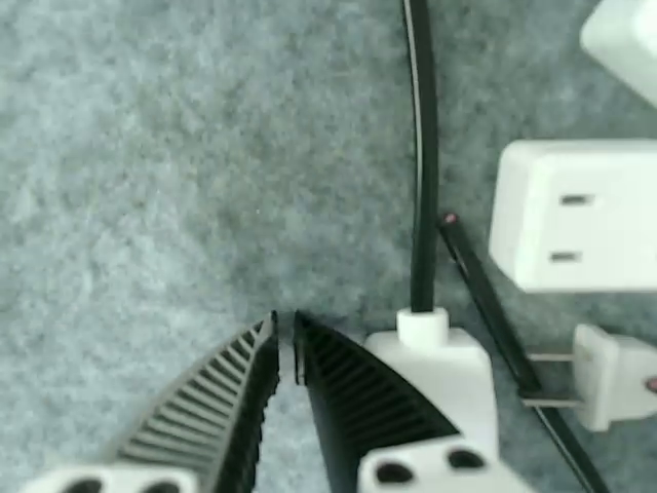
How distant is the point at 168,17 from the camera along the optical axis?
102 millimetres

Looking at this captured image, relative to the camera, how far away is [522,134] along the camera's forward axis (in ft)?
0.352

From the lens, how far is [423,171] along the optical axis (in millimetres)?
103

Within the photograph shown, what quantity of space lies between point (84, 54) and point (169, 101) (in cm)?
2.1

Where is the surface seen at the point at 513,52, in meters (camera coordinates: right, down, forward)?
(0.041, -0.043, 0.103)

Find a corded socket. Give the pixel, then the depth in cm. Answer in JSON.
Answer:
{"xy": [437, 354], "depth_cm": 10.7}

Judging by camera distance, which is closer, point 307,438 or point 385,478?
point 385,478

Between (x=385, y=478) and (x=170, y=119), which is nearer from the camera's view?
(x=385, y=478)

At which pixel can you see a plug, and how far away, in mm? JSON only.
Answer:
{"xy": [607, 375], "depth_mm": 109}

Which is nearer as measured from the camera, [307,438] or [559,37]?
[559,37]

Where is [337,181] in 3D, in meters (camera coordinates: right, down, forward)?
(0.002, -0.016, 0.110)

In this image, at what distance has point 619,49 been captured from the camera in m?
0.091

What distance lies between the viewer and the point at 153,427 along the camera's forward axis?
0.085 m

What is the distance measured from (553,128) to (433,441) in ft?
0.244

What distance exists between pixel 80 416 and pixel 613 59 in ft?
0.511

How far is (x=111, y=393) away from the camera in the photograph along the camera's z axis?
0.410 ft

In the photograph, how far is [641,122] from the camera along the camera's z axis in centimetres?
10.6

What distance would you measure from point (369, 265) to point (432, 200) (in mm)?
23

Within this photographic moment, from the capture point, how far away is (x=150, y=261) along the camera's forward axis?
0.116m
